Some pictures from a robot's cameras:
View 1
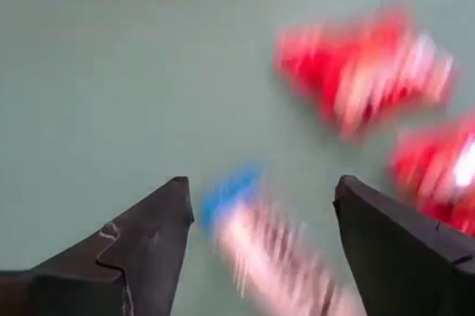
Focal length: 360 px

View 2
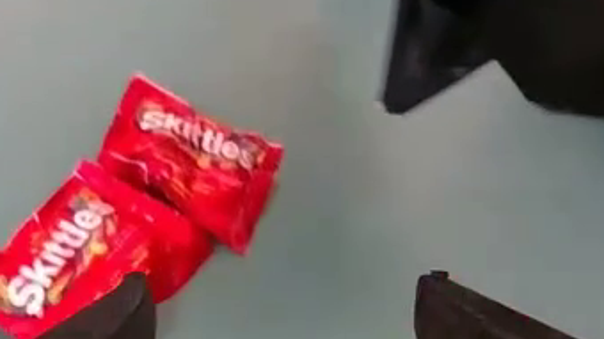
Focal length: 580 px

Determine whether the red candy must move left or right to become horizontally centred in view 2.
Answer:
Right.
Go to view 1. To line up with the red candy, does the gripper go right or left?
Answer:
Right.
